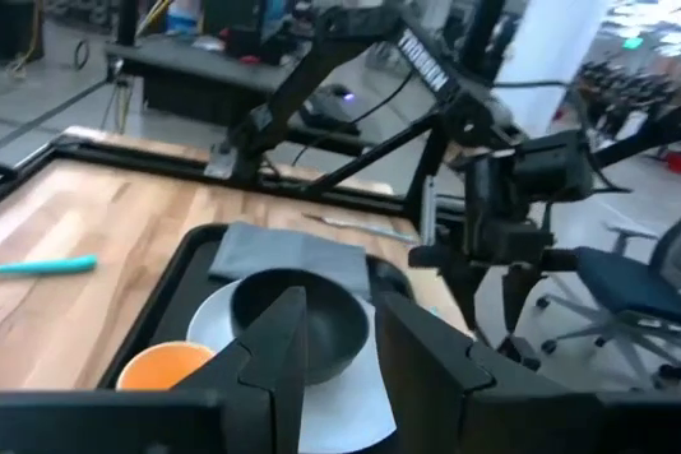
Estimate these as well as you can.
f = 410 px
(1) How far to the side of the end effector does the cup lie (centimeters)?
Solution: left by 12.5 centimeters
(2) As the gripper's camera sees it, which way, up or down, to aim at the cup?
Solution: down
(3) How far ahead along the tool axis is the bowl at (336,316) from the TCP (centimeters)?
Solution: 33.5 centimeters
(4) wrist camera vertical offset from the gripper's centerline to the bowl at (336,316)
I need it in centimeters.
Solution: down by 20.7 centimeters
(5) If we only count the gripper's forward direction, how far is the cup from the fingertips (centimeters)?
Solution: 20.0 centimeters
